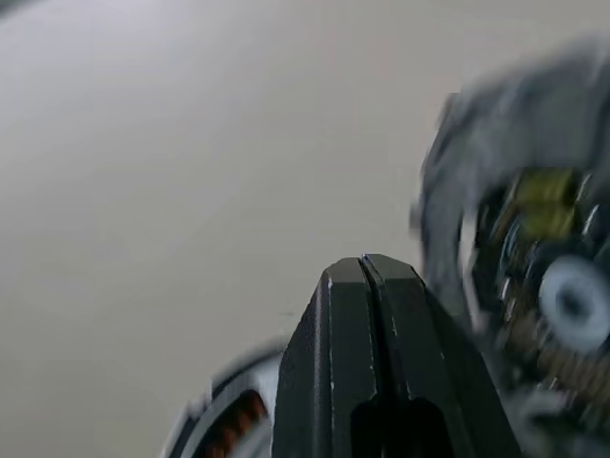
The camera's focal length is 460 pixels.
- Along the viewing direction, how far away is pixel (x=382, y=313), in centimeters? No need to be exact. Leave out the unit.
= 7
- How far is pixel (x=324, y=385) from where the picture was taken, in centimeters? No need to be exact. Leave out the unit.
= 6
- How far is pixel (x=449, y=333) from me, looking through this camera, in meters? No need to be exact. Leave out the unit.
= 0.07
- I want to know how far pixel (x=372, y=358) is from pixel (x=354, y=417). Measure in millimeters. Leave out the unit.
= 9
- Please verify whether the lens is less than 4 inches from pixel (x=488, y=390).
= yes
